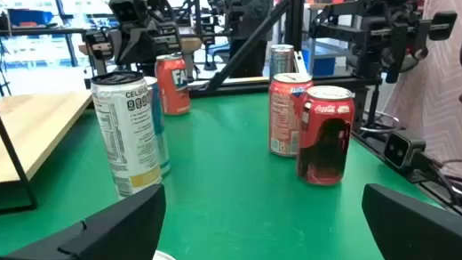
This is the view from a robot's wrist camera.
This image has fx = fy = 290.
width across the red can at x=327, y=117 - 58 millimeters
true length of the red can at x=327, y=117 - 129 millimeters
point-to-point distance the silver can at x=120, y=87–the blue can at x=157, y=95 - 95 millimeters
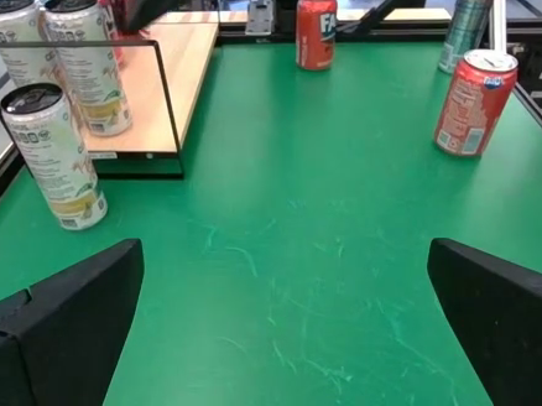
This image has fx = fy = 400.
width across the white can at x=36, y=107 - 54 millimeters
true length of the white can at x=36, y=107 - 157 millimeters
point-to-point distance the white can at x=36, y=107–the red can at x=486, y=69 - 462 millimeters
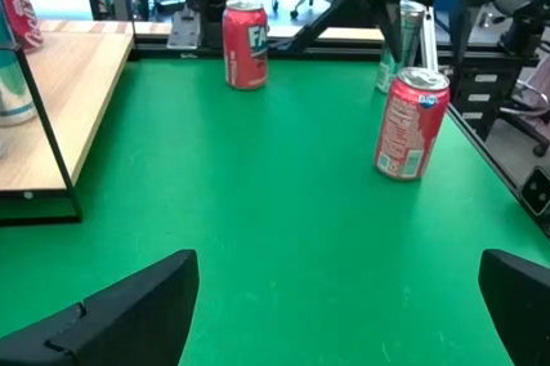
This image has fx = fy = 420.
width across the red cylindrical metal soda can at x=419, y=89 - 64 millimeters
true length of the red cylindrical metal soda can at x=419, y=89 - 130 millimeters
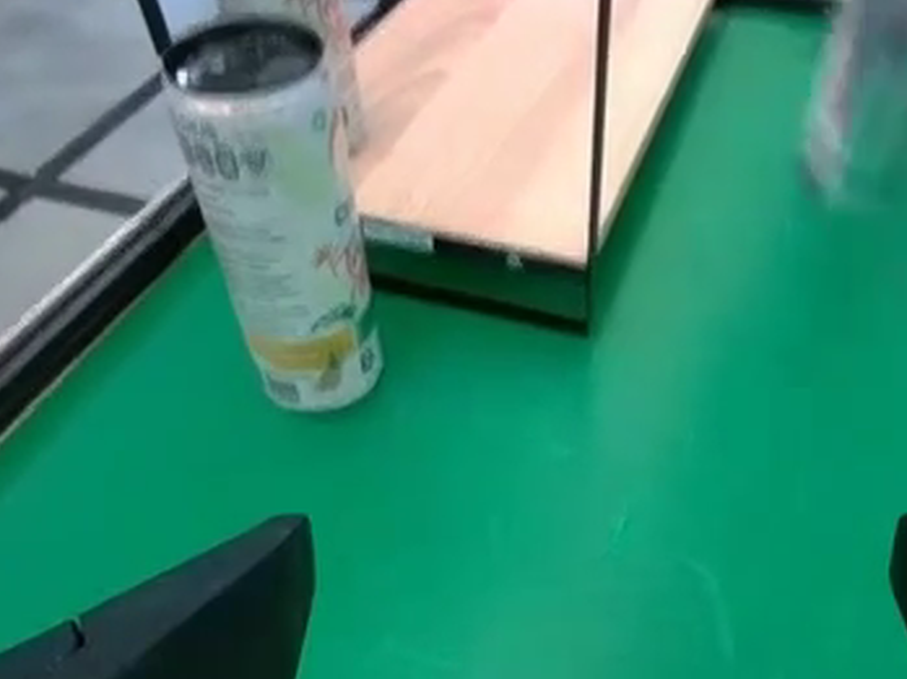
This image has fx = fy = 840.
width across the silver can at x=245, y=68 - 52 millimeters
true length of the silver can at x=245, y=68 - 156 millimeters
